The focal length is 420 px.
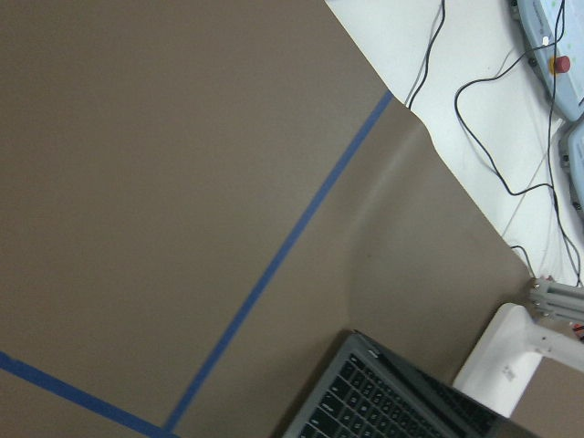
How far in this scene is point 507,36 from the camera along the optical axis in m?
0.70

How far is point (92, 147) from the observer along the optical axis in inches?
12.19

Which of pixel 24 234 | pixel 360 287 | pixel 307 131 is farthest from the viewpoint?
pixel 360 287

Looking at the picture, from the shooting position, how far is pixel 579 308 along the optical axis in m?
0.52

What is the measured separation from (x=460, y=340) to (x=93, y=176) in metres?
0.42

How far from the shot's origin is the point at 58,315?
11.86 inches

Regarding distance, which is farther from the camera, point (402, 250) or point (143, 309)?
point (402, 250)

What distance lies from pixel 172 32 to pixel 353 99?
0.18 m

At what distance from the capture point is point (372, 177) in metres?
0.43

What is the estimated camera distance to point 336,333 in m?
0.41

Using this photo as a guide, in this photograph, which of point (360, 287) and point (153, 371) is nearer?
point (153, 371)

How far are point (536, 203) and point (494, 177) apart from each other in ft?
0.40

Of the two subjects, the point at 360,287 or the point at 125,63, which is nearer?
the point at 125,63

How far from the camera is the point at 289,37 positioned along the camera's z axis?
0.38m

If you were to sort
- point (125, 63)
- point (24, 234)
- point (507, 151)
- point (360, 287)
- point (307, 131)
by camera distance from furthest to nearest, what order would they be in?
1. point (507, 151)
2. point (360, 287)
3. point (307, 131)
4. point (125, 63)
5. point (24, 234)

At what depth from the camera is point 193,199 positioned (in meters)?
0.34

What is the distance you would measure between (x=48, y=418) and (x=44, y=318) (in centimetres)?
7.1

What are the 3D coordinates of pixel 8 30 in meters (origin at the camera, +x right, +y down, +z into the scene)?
(-0.191, -0.128, 0.284)

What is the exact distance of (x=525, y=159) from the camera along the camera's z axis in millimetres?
660

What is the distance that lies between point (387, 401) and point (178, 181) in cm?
30.6

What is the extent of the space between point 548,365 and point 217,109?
1.797 ft

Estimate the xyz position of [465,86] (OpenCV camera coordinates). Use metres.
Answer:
(0.244, -0.189, 0.595)

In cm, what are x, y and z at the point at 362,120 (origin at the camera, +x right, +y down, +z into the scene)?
(7.1, -10.0, 42.3)
